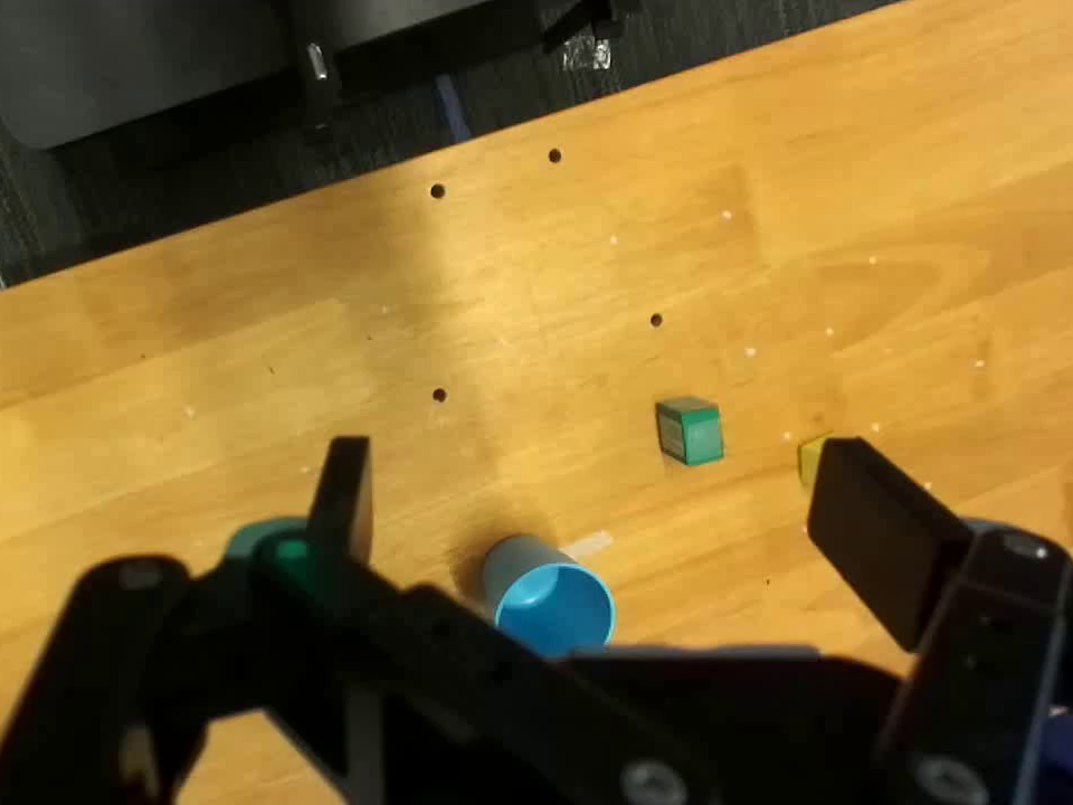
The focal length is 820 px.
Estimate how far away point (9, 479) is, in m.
0.54
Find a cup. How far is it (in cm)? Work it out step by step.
Position in the image: (556, 609)
Edge pixels: (483, 560), (611, 641)
Apparent span = sqrt((611 - 483)^2 + (641 - 560)^2) = 151 px
Actual span ≈ 10.4 cm
Depth = focal length * actual span / apparent span = 820 * 10.4 / 151 = 56.5 cm
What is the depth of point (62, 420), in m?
0.54
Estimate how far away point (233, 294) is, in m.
0.54
